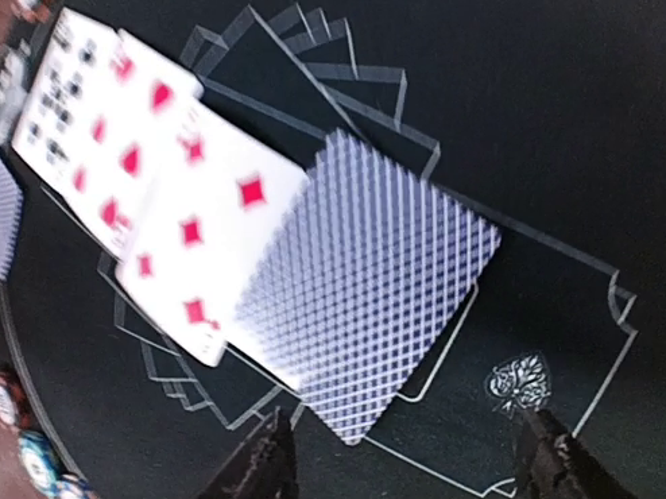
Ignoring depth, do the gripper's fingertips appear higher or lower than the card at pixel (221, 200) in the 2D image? lower
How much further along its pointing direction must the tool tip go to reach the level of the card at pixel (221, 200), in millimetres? 79mm
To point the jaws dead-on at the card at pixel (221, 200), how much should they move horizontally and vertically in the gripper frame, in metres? 0.066m left, 0.021m up
